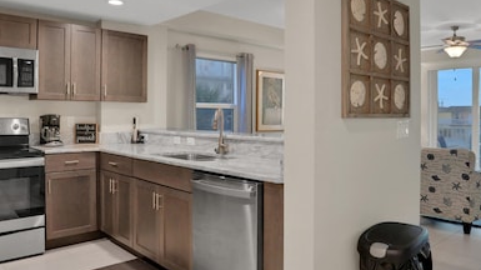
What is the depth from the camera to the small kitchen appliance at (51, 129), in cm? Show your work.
Opposite edges: (50, 113), (50, 144)
Real size across the view ≈ 32.9 cm
Apparent size = 144 − 113 = 31 px
Focal length ≈ 390 px
Depth = focal length × real size / apparent size = 390 × 32.9 / 31 = 413.9 cm
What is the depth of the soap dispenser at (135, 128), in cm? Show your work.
Opposite edges: (135, 116), (134, 143)
Real size across the view ≈ 32.4 cm
Apparent size = √((135 − 134)² + (143 − 116)²) = 27 px
Depth = focal length × real size / apparent size = 390 × 32.4 / 27 = 468.0 cm
